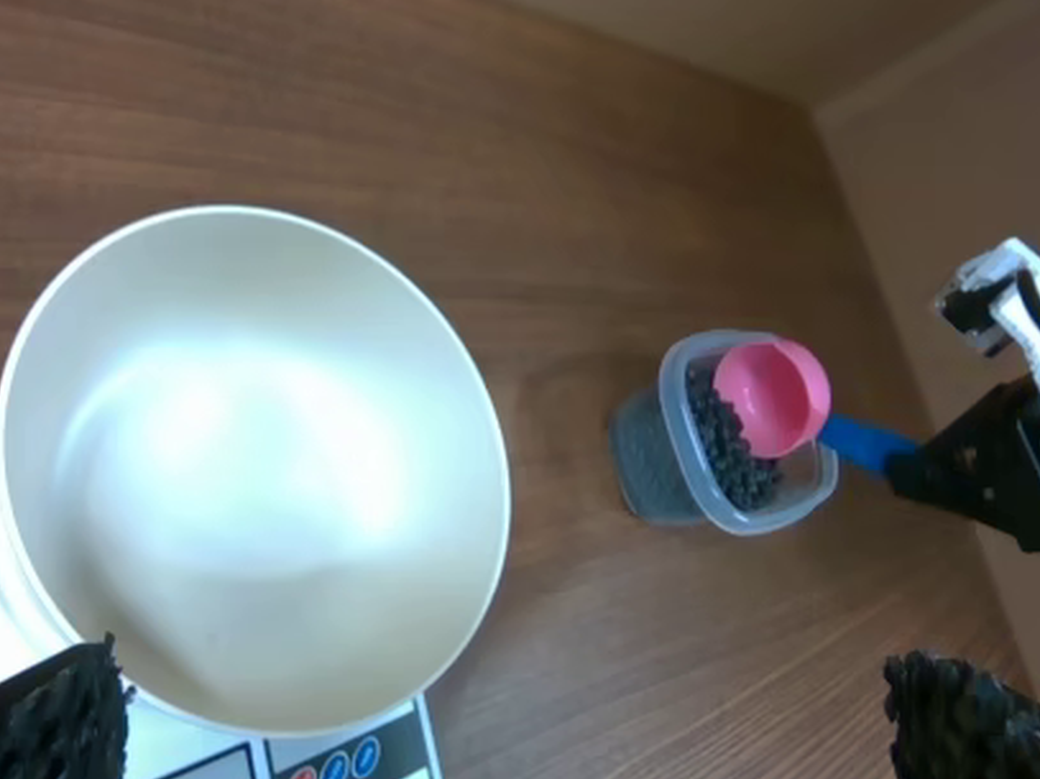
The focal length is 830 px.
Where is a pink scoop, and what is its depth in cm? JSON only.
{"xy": [772, 386], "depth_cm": 50.5}
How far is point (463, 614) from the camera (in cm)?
28.3
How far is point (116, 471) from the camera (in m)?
0.28
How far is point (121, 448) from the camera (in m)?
0.28
